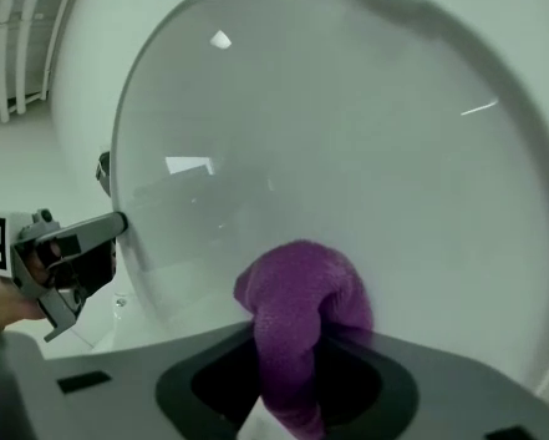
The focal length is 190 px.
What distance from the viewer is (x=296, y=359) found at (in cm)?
7.0

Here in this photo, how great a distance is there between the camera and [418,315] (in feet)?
0.273

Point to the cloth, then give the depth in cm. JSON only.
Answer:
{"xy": [301, 298], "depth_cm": 7.7}

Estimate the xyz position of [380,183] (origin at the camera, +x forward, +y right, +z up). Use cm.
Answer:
(8.4, 5.2, 1.9)

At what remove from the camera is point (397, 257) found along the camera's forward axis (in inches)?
3.30

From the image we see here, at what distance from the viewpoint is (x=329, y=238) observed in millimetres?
105

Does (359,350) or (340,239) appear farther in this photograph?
(340,239)

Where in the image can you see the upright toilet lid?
(381, 122)

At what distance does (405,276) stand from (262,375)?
91 millimetres

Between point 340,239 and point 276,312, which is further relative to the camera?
point 340,239

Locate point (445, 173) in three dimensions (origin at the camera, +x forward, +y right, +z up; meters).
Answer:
(0.067, 0.079, 0.023)

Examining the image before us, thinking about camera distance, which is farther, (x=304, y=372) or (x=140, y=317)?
(x=140, y=317)

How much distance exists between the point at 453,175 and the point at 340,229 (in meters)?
0.064

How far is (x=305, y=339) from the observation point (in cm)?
7.1

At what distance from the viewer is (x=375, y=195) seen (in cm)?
8.6

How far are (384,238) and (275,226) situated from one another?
67mm

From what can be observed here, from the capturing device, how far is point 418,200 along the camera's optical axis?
0.074 metres

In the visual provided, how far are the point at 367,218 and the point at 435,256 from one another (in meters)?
0.039

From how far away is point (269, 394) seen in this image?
0.077 meters
